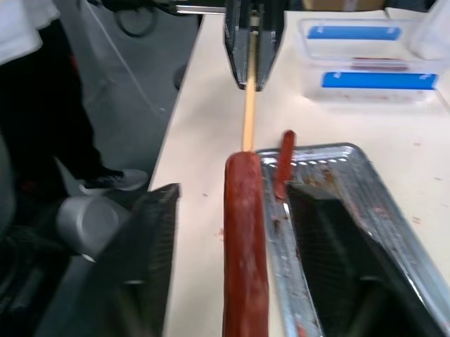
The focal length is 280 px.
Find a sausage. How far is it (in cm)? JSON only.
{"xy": [246, 291], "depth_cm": 8.6}
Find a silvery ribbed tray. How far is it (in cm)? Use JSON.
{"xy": [338, 168], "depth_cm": 32.0}
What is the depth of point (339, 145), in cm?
33.5
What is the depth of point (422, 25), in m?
0.473
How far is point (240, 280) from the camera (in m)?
0.088
